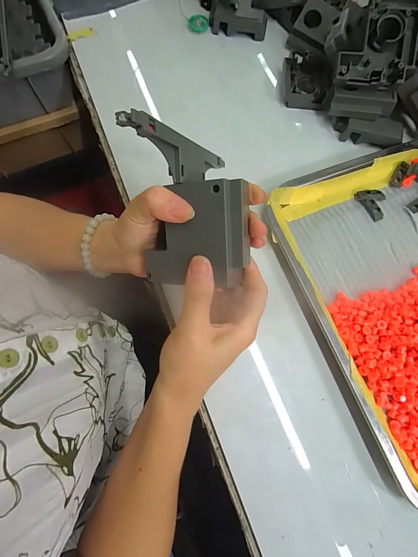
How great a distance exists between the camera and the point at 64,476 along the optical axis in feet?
0.55

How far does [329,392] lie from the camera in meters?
0.27

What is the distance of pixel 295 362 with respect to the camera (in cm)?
28.0

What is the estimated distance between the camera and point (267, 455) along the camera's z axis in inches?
10.00

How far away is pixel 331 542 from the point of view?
239mm

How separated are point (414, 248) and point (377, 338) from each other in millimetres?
127

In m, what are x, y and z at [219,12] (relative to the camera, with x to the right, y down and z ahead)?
(0.014, -0.379, 0.380)

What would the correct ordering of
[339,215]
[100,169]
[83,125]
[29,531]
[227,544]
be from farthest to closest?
[227,544] > [100,169] > [83,125] > [339,215] > [29,531]

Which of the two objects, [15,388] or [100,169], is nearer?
[15,388]

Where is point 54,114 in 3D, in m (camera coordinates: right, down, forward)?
(-0.246, -0.262, 0.425)

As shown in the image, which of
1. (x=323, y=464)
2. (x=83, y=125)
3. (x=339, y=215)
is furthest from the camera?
(x=83, y=125)

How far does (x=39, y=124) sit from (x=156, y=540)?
1.802 feet

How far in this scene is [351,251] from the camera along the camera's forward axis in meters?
0.31

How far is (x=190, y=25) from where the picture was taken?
1.280 feet

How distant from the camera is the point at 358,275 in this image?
30.5 cm

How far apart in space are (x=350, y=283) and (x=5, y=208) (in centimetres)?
38.8

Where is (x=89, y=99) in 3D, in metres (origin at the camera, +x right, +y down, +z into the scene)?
(-0.162, -0.243, 0.362)

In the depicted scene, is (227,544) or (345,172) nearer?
(345,172)

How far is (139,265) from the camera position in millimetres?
238

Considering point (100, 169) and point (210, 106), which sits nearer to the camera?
point (210, 106)

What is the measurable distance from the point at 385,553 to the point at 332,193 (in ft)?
1.19

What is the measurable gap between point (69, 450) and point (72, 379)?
0.163 ft

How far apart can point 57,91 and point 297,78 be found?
0.35 m
